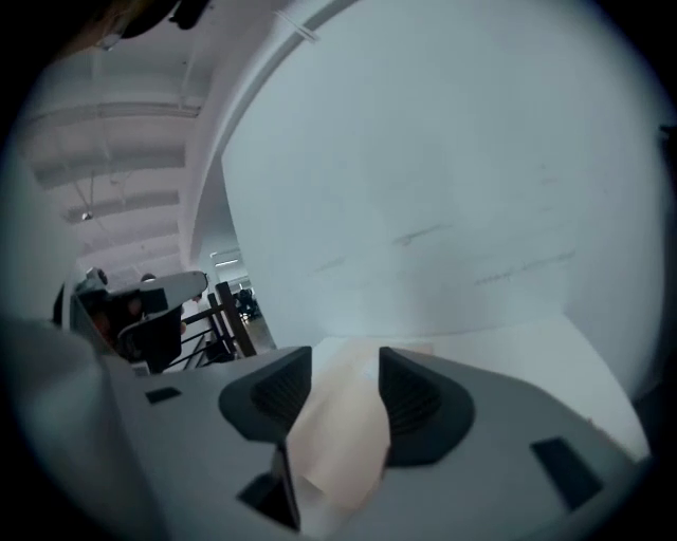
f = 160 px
- How far is point (421,282) from me, looking through this camera (centimeters)? Answer in a sentence.
- The depth of point (421,282) is 40.9 cm.
- Do you think point (391,315) or point (233,271) is closer to the camera? Answer in a sentence.
- Between point (391,315) and point (233,271), the lens is nearest to point (391,315).
- What distance separates point (289,151) from the camera (centimeters)? Answer in a sentence.
- The depth of point (289,151) is 55.5 cm.
- Distance, point (421,282) to point (233,271) (centimeters)? Answer in a sentence.
- distance from point (421,282) to point (233,271) is roughly 541.4 cm
- Distance, point (391,315) to point (382,255) (centimeters)? Answer in a sentence.
- Point (391,315) and point (382,255) sit about 19.3 cm from each other.
- Say the depth of point (394,319). Report lengths in centimeters. Answer in a sentence.
- Point (394,319) sits 48.0 cm from the camera.
- Can you estimate how far point (447,196) is from point (289,151) (centimeters)? Answer in a sentence.
- The Euclidean distance from point (289,151) to point (447,196) measures 60.8 cm.
